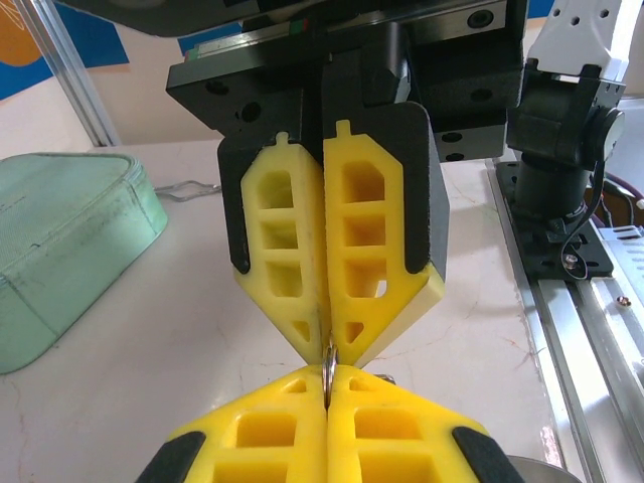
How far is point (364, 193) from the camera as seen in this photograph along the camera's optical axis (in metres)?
0.10

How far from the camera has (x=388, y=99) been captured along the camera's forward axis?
9.2cm

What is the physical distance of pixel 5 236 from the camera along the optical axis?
0.36 m

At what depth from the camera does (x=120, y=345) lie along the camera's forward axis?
36.0 centimetres

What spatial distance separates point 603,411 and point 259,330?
0.26 m

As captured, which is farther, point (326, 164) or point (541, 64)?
point (541, 64)

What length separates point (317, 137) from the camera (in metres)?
0.11

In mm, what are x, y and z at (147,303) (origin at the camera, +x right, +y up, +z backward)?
(-177, -63, -399)

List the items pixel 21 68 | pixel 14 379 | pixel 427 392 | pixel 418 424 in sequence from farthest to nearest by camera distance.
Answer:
1. pixel 21 68
2. pixel 14 379
3. pixel 427 392
4. pixel 418 424

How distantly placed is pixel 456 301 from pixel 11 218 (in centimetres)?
43.4

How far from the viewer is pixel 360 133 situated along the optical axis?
0.10 meters

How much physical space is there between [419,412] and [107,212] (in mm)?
422

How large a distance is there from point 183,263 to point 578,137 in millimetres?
396

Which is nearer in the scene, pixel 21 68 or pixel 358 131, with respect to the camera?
pixel 358 131

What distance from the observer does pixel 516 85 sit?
4.34 inches

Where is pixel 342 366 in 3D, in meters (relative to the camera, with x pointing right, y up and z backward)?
(0.004, -0.028, -0.089)

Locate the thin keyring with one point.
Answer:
(328, 364)

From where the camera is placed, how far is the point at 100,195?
410mm
